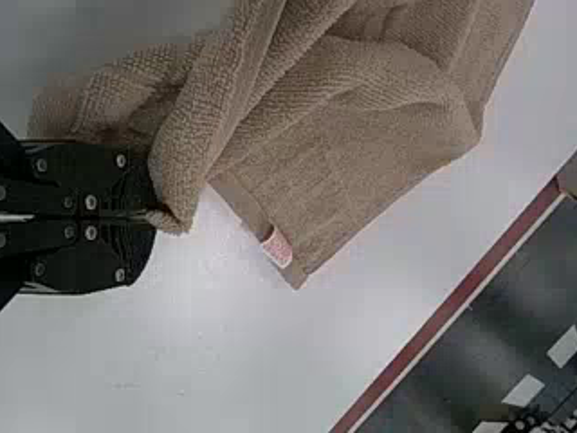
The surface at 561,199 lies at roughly 272.6 cm from the camera.
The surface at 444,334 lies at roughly 291.6 cm from the camera.
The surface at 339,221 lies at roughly 32.2 cm from the camera.
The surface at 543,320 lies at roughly 439.6 cm from the camera.
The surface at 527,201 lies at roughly 46.0 cm from the camera.
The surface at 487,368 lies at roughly 418.5 cm from the camera.
